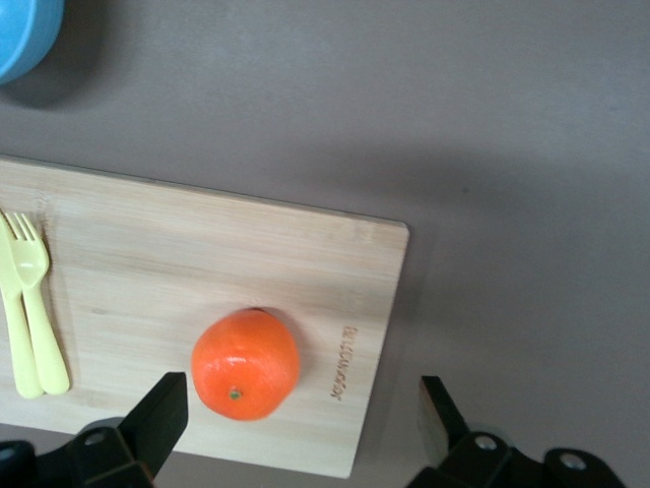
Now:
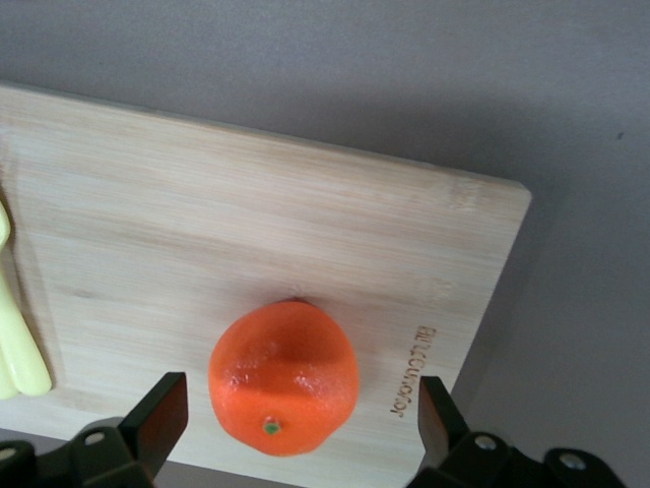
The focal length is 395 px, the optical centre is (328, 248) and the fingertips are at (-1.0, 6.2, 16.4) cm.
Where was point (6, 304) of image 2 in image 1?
[41, 321]
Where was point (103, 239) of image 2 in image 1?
[115, 270]
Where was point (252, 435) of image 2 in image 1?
[220, 402]
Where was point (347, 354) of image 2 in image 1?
[290, 344]
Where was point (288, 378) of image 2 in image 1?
[247, 360]
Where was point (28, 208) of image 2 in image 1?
[63, 249]
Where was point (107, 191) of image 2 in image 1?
[120, 236]
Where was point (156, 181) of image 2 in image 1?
[155, 228]
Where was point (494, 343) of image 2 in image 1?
[403, 339]
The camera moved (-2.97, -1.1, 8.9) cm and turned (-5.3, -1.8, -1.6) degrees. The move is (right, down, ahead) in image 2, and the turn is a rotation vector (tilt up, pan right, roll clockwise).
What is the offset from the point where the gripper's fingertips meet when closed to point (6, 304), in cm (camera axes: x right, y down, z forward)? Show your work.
Same point in image 1: (41, 321)
Lens distortion: small
Without the rotation = (41, 321) rotated by (5.3, 1.8, 1.6) degrees = (61, 275)
Shift in x = 61 - 6 = 55 px
Pixels from centre = 61 - 328 = -267 px
Depth = (focal length * move right - pixels from centre * move ahead) / shift = (395 * (-2.97) - (-267) * 8.9) / 55 = (-1173.15 - (-2376.3)) / 55 = 1203.15 / 55 = 21.9 cm
Right of the camera ≈ -18.0 cm
Down from the camera ≈ 3.2 cm
From the fingertips = (right, down, depth) - fingertips = (-18.0, 3.2, 21.9) - (-1.0, 6.2, 16.4) = (-17.0, -3.0, 5.5) cm
Between the fingers? no
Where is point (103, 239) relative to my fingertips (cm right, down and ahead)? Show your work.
Same point in image 1: (115, 270)
Lens distortion: small
Without the rotation = (115, 270) rotated by (5.3, 1.8, 1.6) degrees = (131, 228)
Shift in x = 131 - 103 = 28 px
Pixels from centre = 131 - 328 = -197 px
Depth = (focal length * move right - pixels from centre * move ahead) / shift = (395 * (-2.97) - (-197) * 8.9) / 28 = (-1173.15 - (-1753.3)) / 28 = 580.15 / 28 = 20.7 cm
Right of the camera = (x - centre x) * depth / focal length = (103 - 328) * 20.7 / 395 = -11.8 cm
Down from the camera = (y - centre y) * depth / focal length = (239 - 248) * 20.7 / 395 = -0.5 cm
From the fingertips = (right, down, depth) - fingertips = (-11.8, -0.5, 20.7) - (-1.0, 6.2, 16.4) = (-10.8, -6.7, 4.3) cm
Between the fingers? no
